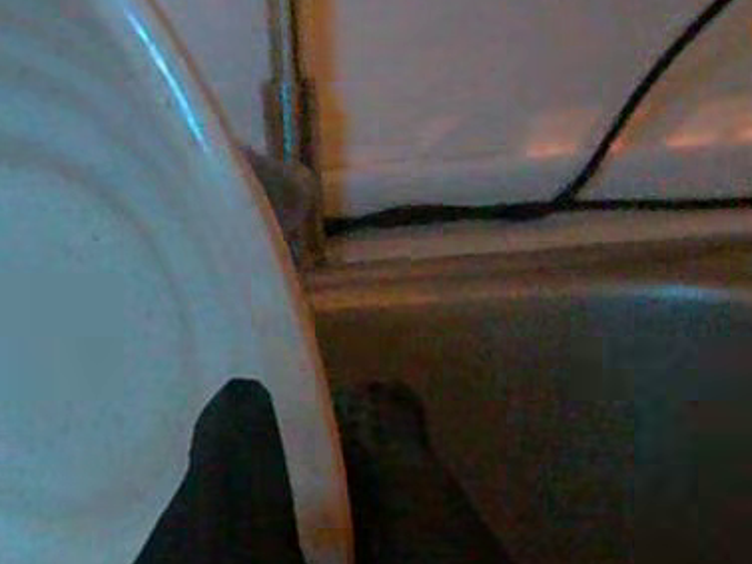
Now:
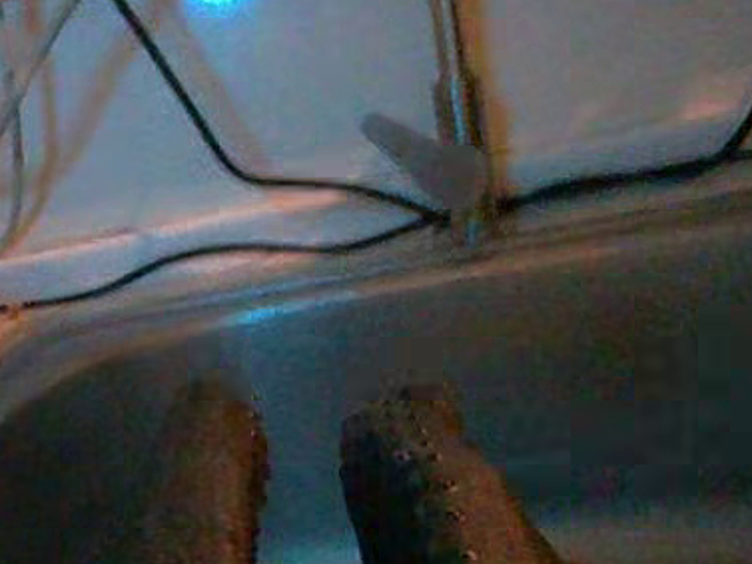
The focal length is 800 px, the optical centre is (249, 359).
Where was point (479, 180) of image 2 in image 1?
[307, 199]
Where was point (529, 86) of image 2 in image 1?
[371, 99]
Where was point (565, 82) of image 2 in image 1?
[409, 100]
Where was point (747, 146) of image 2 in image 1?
[583, 197]
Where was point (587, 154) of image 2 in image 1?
[424, 181]
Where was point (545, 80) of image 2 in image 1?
[388, 94]
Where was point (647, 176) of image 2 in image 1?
[482, 214]
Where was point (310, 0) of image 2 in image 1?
out of view
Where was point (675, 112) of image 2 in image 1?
[517, 148]
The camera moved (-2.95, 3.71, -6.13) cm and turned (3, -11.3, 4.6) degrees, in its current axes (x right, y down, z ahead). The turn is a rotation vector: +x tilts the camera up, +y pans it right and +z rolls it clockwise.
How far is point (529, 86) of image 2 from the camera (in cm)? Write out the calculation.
In image 1: (371, 99)
Lens distortion: small
Without the rotation = (371, 99) rotated by (-3, 11.3, -4.6) degrees = (515, 118)
Shift in y = 118 − 86 = 32 px
Pixels from centre = 118 − 359 = -241 px
Depth = (focal length × move down − pixels from centre × move ahead) ÷ shift = (800 × 3.71 − (-241) × (-6.13)) ÷ 32 = (2968 − 1477.33) ÷ 32 = 1490.67 ÷ 32 = 46.6 cm
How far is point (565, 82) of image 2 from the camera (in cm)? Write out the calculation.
In image 1: (409, 100)
Lens distortion: small
Without the rotation = (409, 100) rotated by (-3, 11.3, -4.6) degrees = (557, 113)
Shift in y = 113 − 82 = 31 px
Pixels from centre = 113 − 359 = -246 px
Depth = (focal length × move down − pixels from centre × move ahead) ÷ shift = (800 × 3.71 − (-246) × (-6.13)) ÷ 31 = (2968 − 1507.98) ÷ 31 = 1460.02 ÷ 31 = 47.1 cm
